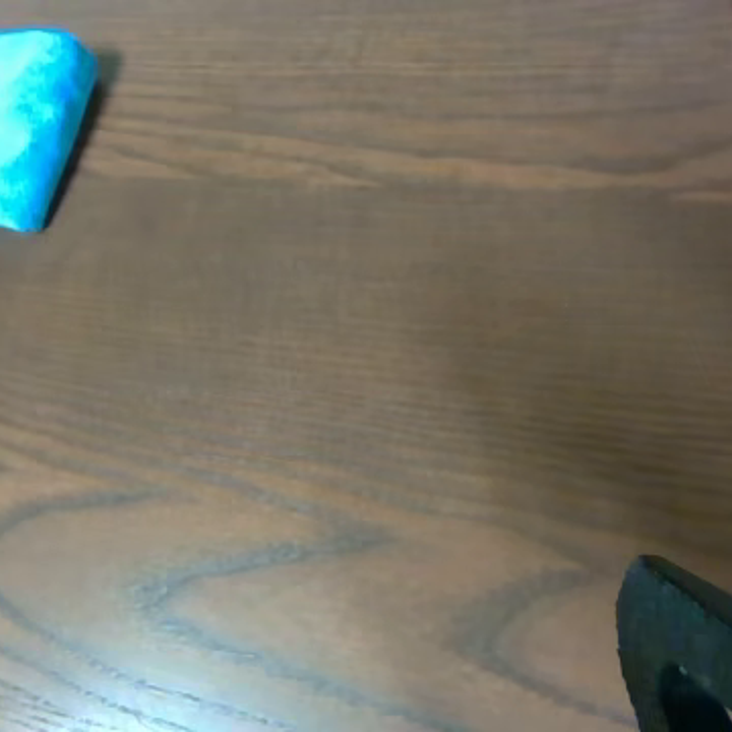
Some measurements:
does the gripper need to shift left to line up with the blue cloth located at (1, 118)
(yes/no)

Yes

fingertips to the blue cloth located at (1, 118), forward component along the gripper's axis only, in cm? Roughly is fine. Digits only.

33

